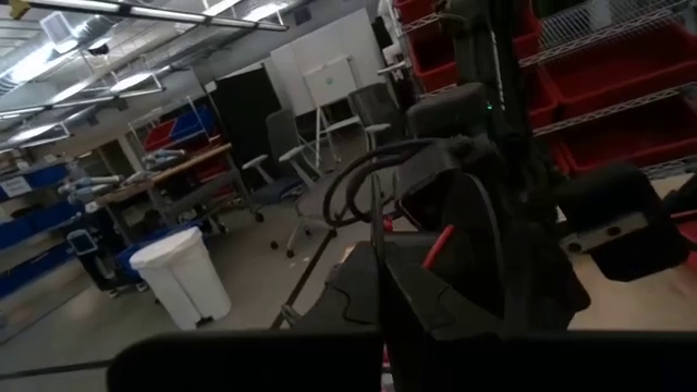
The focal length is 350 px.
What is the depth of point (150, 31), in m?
4.41
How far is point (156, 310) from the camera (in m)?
2.86
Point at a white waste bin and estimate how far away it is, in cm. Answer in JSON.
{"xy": [192, 277], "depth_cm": 226.9}
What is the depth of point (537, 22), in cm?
155.0
